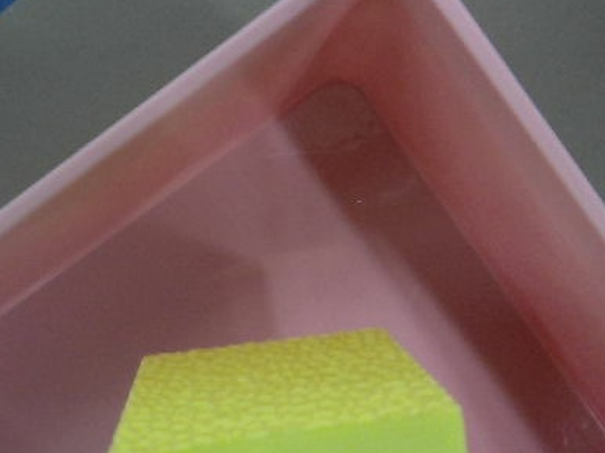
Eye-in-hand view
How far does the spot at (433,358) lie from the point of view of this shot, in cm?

Approximately 24.5 cm.

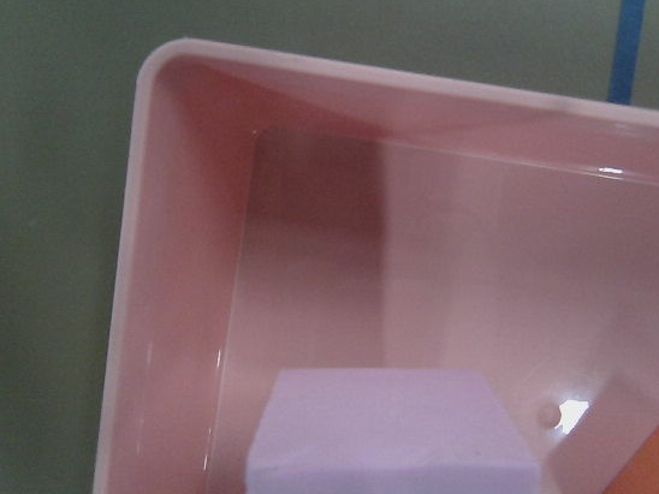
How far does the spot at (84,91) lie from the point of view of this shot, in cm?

Approximately 25.9 cm.

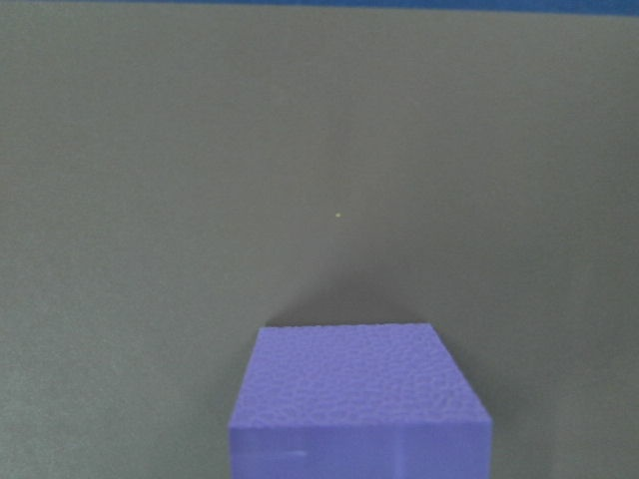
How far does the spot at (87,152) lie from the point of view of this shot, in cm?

Approximately 16.1 cm.

